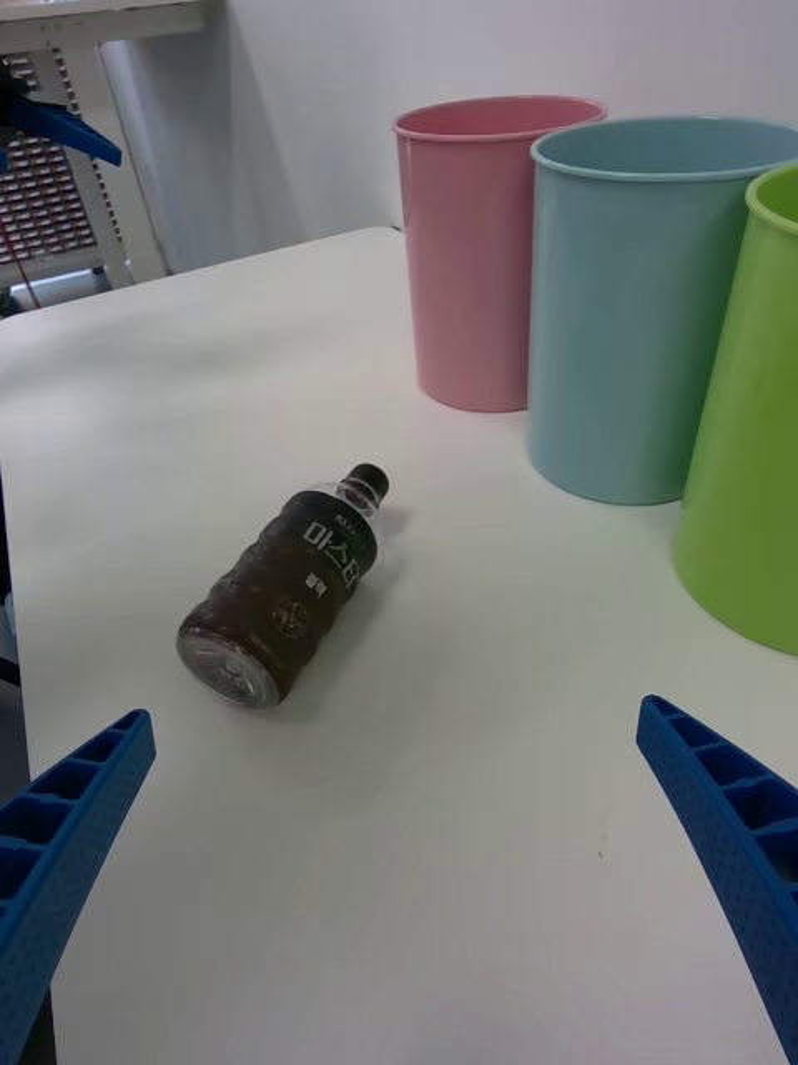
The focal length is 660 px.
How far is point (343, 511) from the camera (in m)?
0.40
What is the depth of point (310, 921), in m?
0.29
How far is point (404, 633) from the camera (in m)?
0.41
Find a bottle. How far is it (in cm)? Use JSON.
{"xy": [253, 634], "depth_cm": 33.4}
